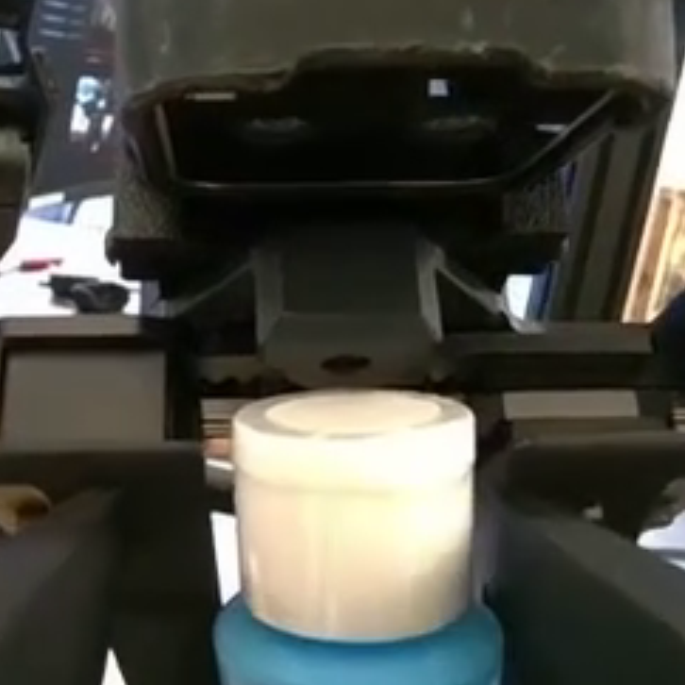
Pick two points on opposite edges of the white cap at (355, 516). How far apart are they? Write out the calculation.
True span ~ 2.4 cm
Endpoints: (239, 516), (471, 516)
Span in pixels = 471 - 239 = 232 px
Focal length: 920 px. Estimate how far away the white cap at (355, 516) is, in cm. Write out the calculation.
Depth = focal length * true span / span in pixels = 920 * 2.4 / 232 = 9.5 cm
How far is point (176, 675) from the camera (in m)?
0.11
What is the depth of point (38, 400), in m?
0.12
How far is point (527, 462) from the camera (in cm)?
11.2
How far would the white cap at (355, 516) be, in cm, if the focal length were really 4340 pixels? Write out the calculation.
Depth = focal length * true span / span in pixels = 4340 * 2.4 / 232 = 44.9 cm
